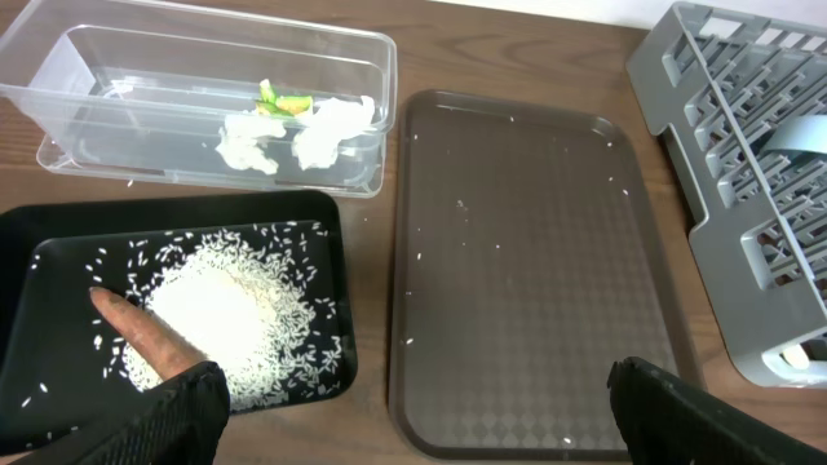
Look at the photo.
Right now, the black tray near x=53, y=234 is 41.0 centimetres from the gripper tips.
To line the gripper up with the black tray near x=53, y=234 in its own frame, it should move 31.3 centimetres left and 8.7 centimetres down.
